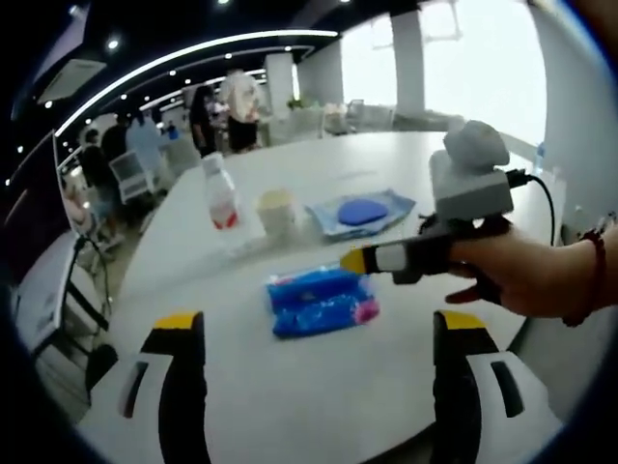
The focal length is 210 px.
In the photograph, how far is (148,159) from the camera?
1.720 m

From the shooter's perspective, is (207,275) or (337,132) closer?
(207,275)

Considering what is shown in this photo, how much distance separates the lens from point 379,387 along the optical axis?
0.510 ft

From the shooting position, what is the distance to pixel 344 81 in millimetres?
3643

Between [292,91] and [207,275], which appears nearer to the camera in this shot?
[207,275]

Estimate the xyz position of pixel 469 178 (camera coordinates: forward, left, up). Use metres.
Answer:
(0.111, -0.107, 0.034)

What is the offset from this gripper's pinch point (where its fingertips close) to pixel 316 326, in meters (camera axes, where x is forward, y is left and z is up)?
(0.092, -0.002, -0.063)

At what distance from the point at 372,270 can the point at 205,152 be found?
8.778ft

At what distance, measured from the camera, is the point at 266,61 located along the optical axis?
4032 mm

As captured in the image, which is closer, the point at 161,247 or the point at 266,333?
the point at 266,333

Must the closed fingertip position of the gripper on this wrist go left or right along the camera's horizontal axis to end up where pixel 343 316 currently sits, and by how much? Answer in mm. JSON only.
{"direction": "right", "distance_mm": 34}

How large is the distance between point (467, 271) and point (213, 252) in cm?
38.8

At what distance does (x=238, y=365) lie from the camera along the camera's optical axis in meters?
0.183

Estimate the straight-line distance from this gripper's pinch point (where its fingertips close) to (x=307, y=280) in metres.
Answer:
0.120

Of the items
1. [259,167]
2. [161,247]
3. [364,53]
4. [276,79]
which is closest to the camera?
[161,247]

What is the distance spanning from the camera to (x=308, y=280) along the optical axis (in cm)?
24.3

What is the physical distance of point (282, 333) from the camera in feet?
0.693

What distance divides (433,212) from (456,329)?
395 mm

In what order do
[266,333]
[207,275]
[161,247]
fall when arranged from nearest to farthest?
[266,333]
[207,275]
[161,247]

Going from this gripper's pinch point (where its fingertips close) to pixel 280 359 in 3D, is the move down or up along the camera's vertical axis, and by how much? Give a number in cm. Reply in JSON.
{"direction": "down", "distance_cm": 9.7}

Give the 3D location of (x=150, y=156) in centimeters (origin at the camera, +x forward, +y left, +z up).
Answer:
(173.8, 200.6, 85.5)

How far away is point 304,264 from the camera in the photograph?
12.46 inches

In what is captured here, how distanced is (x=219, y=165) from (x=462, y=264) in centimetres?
31.7

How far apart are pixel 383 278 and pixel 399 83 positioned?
3.298 metres

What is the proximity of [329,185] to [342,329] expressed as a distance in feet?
1.341

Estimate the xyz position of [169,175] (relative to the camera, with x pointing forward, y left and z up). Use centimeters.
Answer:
(202.1, 185.0, 65.0)

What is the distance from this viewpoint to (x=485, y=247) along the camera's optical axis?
104mm
